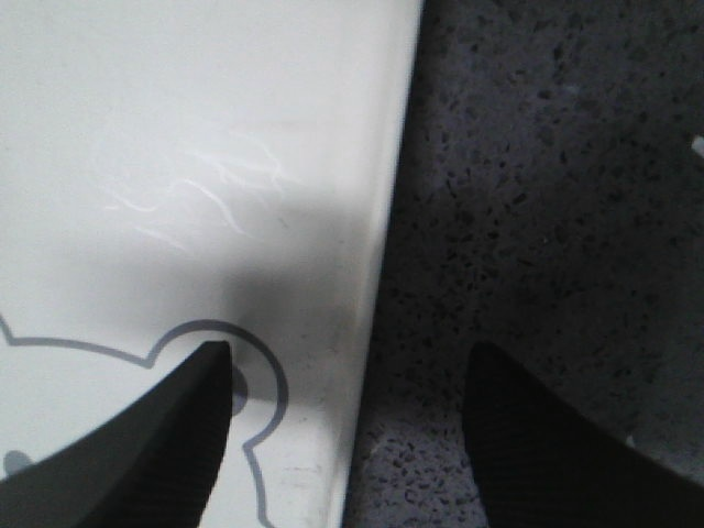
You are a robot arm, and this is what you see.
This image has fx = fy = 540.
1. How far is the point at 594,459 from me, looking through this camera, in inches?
3.0
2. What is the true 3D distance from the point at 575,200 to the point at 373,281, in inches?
1.8
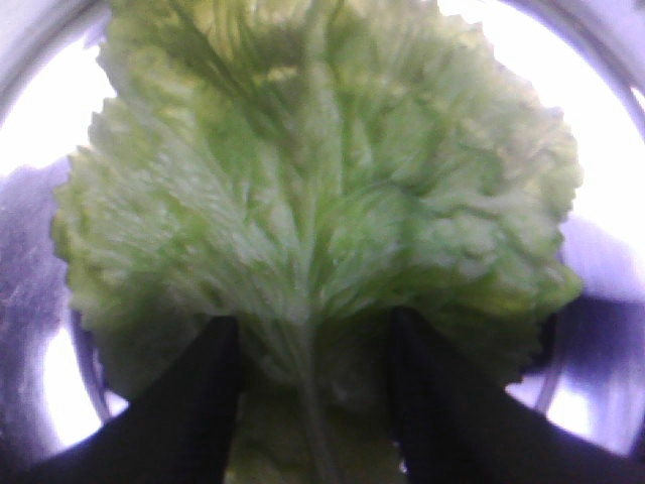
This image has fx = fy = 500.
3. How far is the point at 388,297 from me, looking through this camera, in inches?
4.3
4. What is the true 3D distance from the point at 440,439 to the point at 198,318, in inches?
2.3
